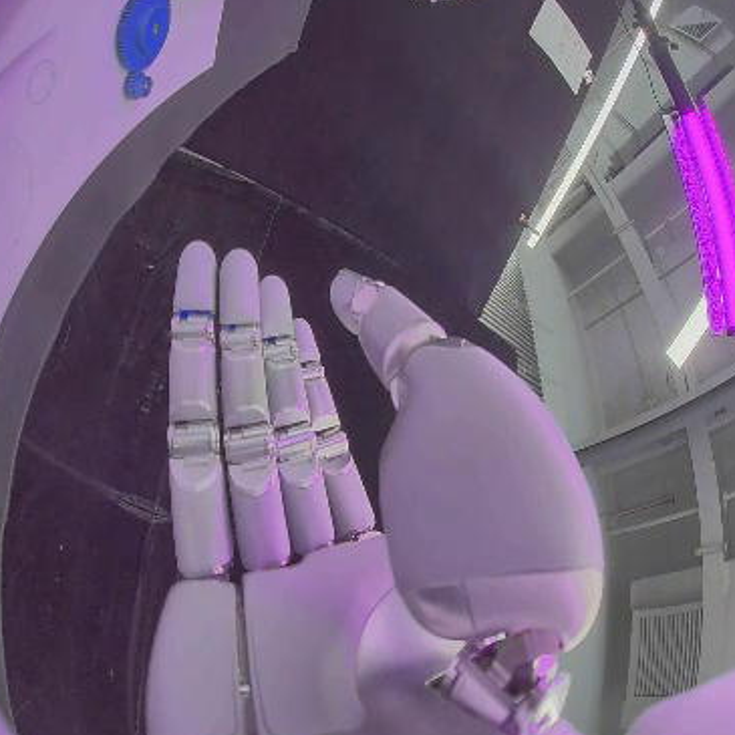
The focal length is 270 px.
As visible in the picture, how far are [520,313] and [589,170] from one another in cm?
166.8

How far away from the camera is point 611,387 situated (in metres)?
1.917

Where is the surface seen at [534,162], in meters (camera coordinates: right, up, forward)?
(0.656, 0.666, 0.841)

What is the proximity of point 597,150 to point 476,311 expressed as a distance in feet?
8.130

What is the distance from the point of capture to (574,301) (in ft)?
7.903

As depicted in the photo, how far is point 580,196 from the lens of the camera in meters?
2.317

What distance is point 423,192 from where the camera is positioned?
88.5 cm

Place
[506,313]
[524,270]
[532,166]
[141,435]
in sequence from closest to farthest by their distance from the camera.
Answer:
[141,435] < [532,166] < [506,313] < [524,270]

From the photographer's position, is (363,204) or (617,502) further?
(617,502)

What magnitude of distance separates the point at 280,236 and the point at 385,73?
543mm

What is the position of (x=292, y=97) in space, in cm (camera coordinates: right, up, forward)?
(-24.3, 68.3, 68.5)

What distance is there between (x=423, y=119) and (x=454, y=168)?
0.178 metres

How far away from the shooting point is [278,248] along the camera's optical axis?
822mm

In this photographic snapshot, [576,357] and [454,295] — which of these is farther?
[576,357]

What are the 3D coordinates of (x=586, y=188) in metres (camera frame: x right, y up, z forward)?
(2.482, 1.682, 2.227)

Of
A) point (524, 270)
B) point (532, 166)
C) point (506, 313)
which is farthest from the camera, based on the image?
point (524, 270)

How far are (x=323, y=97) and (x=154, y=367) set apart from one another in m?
0.802

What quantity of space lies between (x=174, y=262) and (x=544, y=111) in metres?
1.352

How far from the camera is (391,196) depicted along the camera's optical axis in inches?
34.92

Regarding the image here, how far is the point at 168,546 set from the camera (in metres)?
0.511

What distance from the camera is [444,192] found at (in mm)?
889

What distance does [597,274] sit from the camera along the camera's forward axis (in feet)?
7.018

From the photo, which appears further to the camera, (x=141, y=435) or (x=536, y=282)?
(x=536, y=282)
